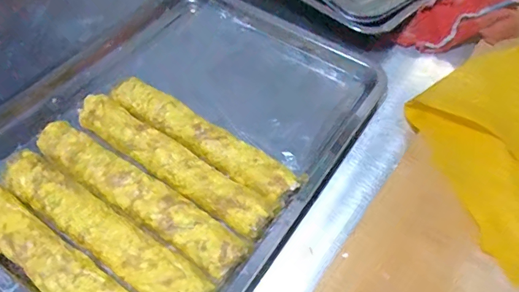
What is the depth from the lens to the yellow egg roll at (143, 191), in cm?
38.4
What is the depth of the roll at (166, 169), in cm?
40.8
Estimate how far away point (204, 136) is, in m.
0.410
